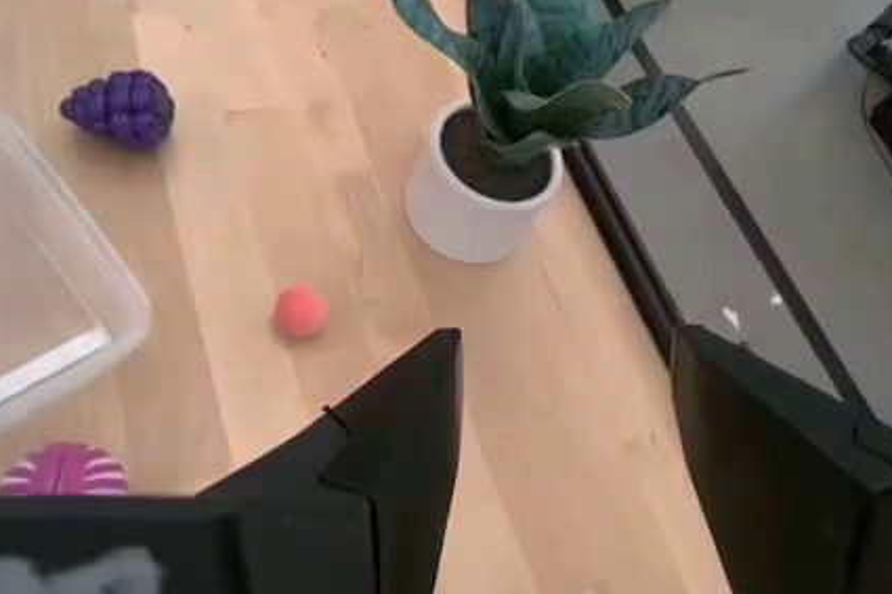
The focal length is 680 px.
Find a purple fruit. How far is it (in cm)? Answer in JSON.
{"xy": [122, 108], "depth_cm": 41.3}
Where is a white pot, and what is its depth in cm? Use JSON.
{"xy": [471, 225], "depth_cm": 45.0}
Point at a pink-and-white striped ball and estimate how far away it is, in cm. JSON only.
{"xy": [70, 467], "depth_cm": 31.1}
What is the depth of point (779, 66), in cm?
238.7
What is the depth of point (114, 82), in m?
0.416
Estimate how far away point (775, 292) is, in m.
1.800
